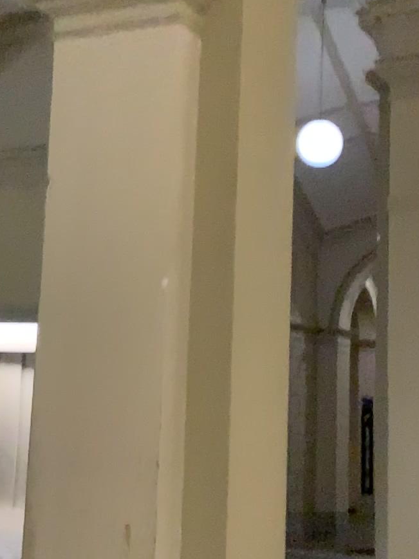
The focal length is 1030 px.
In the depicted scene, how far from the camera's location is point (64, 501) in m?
3.82

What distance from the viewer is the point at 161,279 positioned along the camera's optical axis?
12.3 feet

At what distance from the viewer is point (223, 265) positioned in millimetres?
3954

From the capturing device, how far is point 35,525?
3868 mm

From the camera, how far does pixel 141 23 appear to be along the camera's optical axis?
3880 millimetres

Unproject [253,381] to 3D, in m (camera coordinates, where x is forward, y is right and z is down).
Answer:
(4.05, 0.17, 0.39)

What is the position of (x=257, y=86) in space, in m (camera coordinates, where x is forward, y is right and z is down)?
(4.14, 0.19, -0.78)

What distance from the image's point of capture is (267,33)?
419 centimetres

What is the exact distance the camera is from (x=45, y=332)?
3.95m

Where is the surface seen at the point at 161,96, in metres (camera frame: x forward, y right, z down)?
(3.83, -0.18, -0.68)

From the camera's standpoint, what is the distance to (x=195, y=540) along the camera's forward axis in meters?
3.70

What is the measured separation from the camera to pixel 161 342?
12.2 ft
